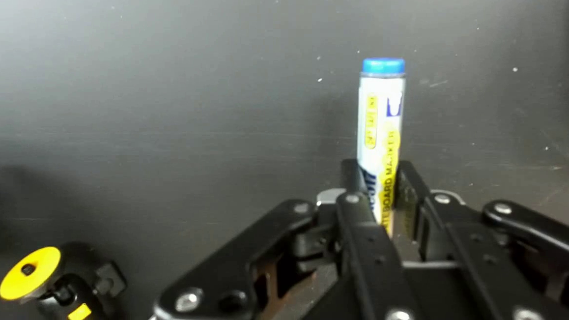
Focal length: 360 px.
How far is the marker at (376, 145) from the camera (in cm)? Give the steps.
Physical size ≈ 1.8 cm
Endpoints: (356, 144), (399, 148)
Size in pixels = √((399 - 356)² + (148 - 144)²) = 43 px
Depth = focal length × physical size / size in pixels = 360 × 1.8 / 43 = 15.1 cm
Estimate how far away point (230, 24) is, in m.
0.209
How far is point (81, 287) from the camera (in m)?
0.227
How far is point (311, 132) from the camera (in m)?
0.230
